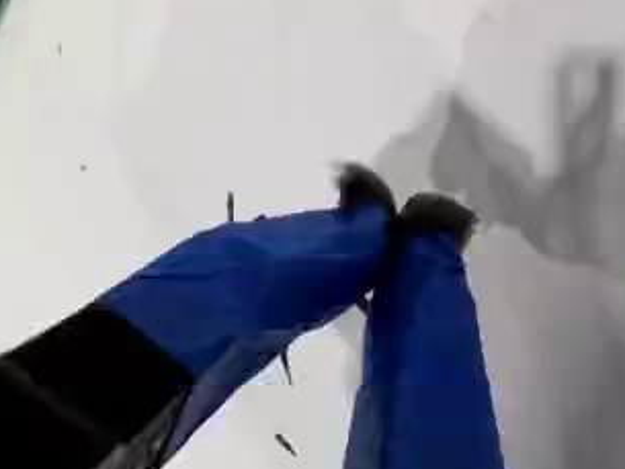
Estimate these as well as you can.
(1) Quick one: depth of pixel (x=398, y=187), in centimetres?
Solution: about 17.8 centimeters
(2) In this picture, how far from the camera is pixel (x=599, y=373), in centimetres?
Solution: about 16.4 centimeters
(3) Say how far pixel (x=398, y=187) is from pixel (x=599, y=373). (Unit: centimetres)
Solution: about 4.7 centimeters
